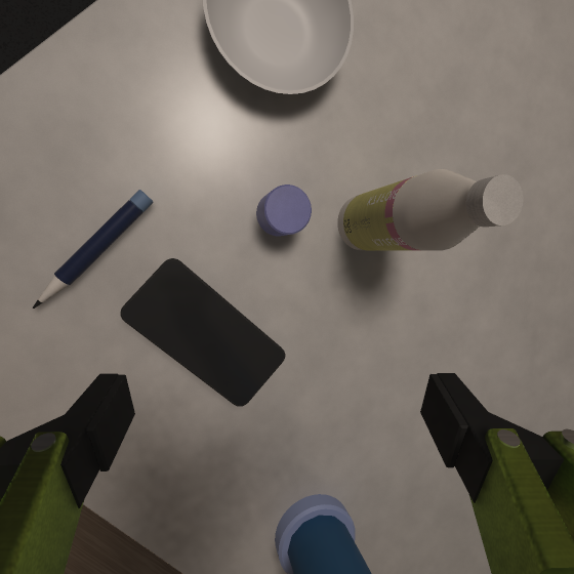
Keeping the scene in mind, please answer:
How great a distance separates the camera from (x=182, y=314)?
1.097ft

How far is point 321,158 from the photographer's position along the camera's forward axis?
1.191ft

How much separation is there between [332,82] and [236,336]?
0.275 metres

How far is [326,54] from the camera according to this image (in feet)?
1.109

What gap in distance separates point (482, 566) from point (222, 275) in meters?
0.527

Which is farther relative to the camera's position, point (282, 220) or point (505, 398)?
point (505, 398)

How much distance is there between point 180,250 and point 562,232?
18.71 inches

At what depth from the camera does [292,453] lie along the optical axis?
0.388 meters

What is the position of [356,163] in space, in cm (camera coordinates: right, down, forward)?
(7.3, -13.1, 37.3)

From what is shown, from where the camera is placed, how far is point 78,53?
0.299 m

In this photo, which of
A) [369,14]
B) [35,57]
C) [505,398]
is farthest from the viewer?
[505,398]

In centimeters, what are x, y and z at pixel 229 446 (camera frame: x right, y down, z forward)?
(-6.1, 16.7, 36.8)

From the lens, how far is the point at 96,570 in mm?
434

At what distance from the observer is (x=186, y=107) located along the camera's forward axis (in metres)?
0.325

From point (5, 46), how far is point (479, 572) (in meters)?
1.309

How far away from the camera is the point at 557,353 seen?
0.475 meters

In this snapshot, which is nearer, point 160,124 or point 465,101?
point 160,124

